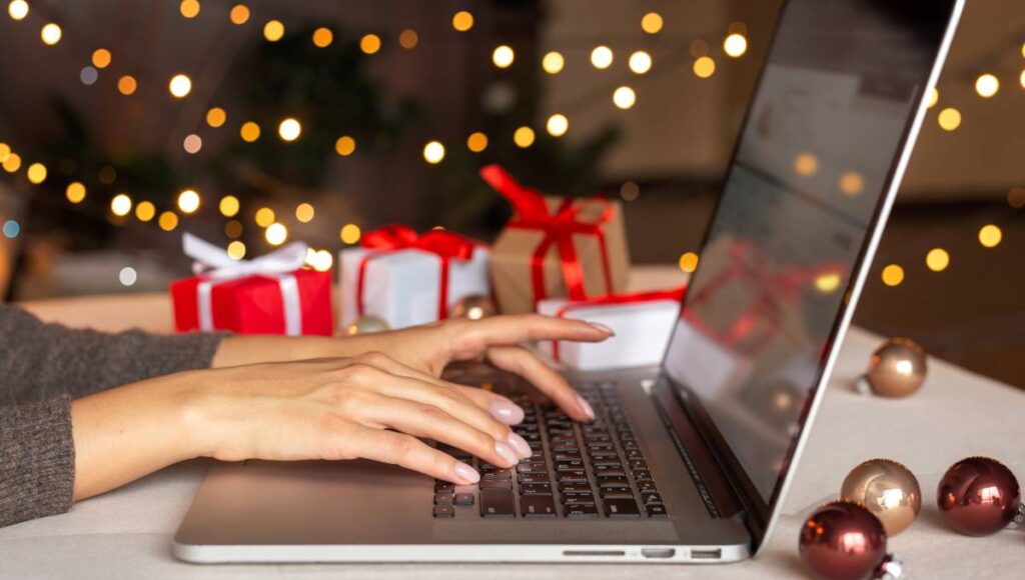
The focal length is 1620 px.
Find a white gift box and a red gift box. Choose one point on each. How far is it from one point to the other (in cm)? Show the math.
White gift box: at (407, 284), depth: about 111.7 cm
Red gift box: at (252, 293), depth: about 104.4 cm
Gap across the image: about 9.5 cm
Depth gap = 111.7 - 104.4 = 7.3 cm
Straight-line distance = sqrt(gap across the image^2 + depth gap^2) = sqrt(9.5^2 + 7.3^2) = 12.0 cm
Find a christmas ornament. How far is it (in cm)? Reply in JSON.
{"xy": [885, 493], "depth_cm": 77.2}
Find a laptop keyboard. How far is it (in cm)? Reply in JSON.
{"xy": [563, 468], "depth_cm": 82.8}
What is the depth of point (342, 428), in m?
0.81
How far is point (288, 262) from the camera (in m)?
1.07
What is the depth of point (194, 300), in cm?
105.2
